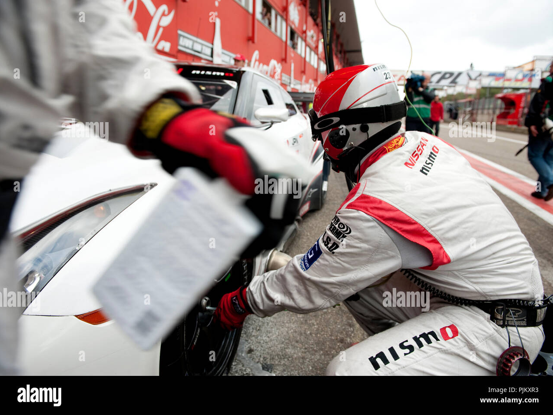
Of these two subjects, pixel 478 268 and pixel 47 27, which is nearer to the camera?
pixel 47 27

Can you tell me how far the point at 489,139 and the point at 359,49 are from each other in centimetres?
1703

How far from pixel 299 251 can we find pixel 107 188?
2104 millimetres

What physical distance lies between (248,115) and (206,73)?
55 centimetres

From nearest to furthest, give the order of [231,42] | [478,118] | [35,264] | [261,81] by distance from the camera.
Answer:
[35,264], [261,81], [231,42], [478,118]

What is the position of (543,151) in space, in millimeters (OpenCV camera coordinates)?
(3913, -827, 4834)

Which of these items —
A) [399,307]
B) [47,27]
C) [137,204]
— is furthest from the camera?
[399,307]

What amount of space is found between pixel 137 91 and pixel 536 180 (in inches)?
297

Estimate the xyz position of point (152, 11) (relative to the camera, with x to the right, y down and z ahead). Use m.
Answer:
(-2.16, -3.40, 5.78)

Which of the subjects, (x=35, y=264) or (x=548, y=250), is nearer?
(x=35, y=264)

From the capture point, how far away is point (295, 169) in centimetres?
58

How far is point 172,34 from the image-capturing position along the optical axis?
6.45m

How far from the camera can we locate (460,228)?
126 centimetres

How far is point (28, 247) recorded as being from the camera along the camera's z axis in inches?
40.5

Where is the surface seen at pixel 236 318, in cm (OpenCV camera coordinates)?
(-18, 50, 150)

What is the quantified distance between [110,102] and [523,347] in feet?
5.31

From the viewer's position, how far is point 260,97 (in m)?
2.93

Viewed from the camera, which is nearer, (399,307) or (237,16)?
(399,307)

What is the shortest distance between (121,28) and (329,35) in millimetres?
2286

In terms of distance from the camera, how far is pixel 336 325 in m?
2.25

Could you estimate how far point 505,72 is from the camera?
3016cm

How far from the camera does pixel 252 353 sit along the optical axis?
1.98m
